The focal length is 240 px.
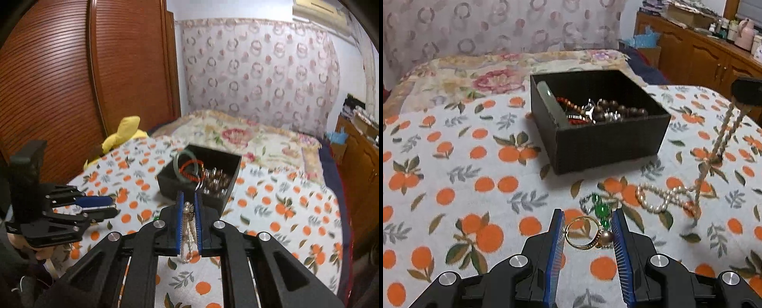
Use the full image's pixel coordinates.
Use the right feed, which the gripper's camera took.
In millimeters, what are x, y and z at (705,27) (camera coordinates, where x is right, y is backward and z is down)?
(1020, -1446, -1001)

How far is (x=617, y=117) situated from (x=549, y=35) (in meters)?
1.948

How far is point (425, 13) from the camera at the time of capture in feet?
4.670

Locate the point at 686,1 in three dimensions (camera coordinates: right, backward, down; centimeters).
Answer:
(85.7, -140.4, -118.9)

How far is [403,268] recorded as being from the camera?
14.4cm

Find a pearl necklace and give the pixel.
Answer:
(666,198)

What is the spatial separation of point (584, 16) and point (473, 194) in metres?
2.111

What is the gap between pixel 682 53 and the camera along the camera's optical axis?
5.147 feet

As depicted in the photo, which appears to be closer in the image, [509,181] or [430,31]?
[509,181]

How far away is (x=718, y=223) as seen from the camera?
198 millimetres

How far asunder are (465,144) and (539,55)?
3.904 feet

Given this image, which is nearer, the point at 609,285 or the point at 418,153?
the point at 609,285

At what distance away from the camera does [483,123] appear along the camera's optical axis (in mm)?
301

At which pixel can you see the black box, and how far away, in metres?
(613, 146), 0.235 metres

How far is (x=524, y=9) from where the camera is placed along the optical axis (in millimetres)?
1711

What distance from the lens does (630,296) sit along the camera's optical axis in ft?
0.222

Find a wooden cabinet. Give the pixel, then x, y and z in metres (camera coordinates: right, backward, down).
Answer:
(705, 61), at (0.916, -1.372, -0.656)

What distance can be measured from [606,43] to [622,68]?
103.9cm

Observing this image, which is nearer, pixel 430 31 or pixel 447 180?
pixel 447 180

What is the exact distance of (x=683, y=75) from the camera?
5.278ft

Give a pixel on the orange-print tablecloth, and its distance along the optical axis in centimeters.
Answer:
(455, 203), 20.2 centimeters

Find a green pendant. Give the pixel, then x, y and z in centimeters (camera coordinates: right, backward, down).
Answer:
(599, 209), at (2.4, -20.9, 5.0)
